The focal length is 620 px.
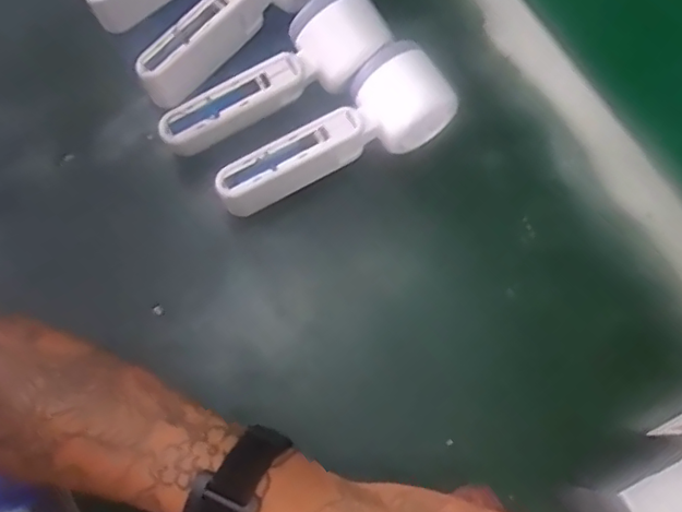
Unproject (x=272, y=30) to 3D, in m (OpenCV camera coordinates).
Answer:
(-0.052, -0.169, 0.469)

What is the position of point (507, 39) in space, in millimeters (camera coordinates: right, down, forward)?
(124, -160, 465)

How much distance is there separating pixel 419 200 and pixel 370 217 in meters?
0.04

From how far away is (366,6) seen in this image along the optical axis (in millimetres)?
424

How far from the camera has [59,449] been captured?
1.028ft

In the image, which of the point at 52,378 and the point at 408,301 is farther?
the point at 408,301

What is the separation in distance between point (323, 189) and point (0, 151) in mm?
232

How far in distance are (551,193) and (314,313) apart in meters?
0.18

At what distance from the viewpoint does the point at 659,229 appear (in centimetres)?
44.0

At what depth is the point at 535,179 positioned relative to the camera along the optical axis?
17.07 inches

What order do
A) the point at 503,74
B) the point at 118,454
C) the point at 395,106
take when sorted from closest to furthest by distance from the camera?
the point at 118,454 < the point at 395,106 < the point at 503,74

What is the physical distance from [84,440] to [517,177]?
1.032 ft

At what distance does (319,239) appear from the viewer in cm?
41.3

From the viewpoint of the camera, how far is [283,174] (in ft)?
1.30

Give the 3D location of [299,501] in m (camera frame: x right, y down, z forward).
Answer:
(-0.020, 0.121, 0.306)

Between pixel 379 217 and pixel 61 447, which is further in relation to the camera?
pixel 379 217

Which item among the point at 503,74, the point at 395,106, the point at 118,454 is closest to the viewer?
the point at 118,454

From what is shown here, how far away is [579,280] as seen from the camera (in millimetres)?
426

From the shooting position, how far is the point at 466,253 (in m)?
0.42

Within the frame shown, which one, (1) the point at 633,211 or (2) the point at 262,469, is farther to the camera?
(1) the point at 633,211

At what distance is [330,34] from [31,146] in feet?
0.73

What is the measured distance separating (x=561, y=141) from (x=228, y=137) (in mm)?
235

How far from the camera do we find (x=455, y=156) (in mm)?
428
